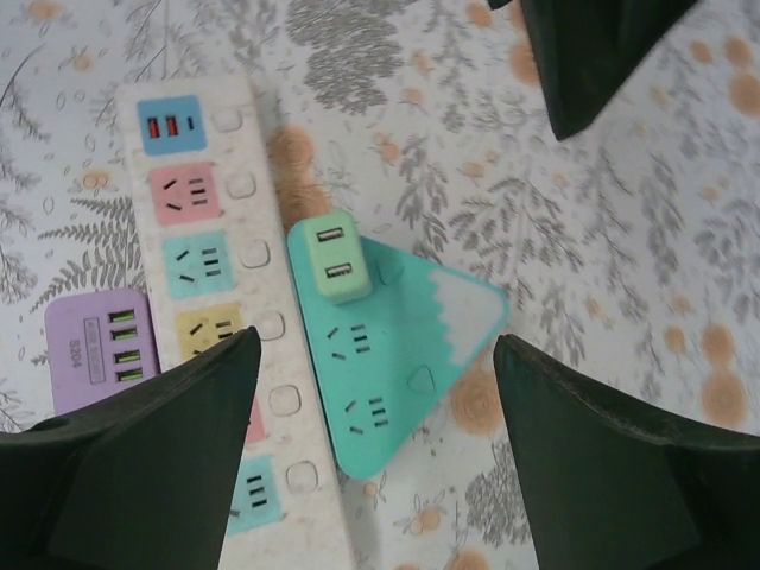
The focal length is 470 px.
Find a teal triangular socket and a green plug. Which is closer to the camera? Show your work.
Teal triangular socket: pixel (410, 356), depth ≈ 26.5 cm
Green plug: pixel (334, 257), depth ≈ 22.4 cm
Depths: 22.4 < 26.5
Closer to the camera: green plug
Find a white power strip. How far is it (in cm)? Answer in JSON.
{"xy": [195, 238], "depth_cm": 26.0}
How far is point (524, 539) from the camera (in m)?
0.298
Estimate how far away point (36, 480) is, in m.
0.054
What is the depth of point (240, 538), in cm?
23.8
